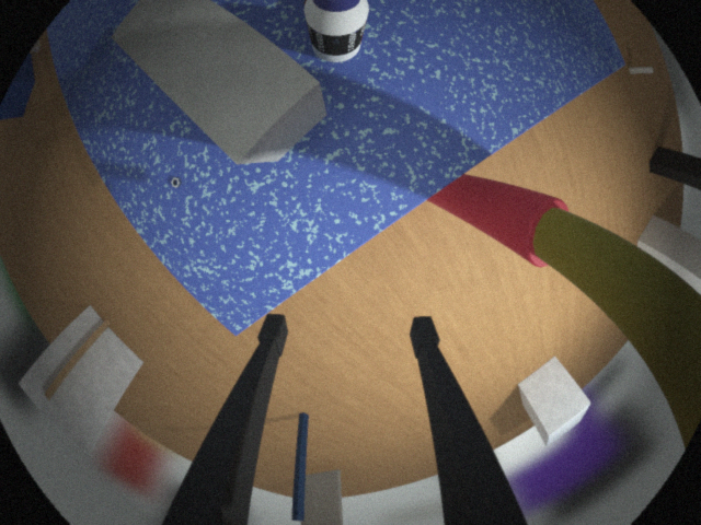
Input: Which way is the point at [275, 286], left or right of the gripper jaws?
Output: left
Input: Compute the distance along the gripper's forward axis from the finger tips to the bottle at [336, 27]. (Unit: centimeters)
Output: 7.4 centimeters
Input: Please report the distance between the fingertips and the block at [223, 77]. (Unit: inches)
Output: 5.7 inches
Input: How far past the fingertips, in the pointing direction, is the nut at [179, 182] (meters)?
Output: 0.116 meters
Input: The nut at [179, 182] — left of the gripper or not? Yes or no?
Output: yes
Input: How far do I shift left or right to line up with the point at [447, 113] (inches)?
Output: 3.5 inches right
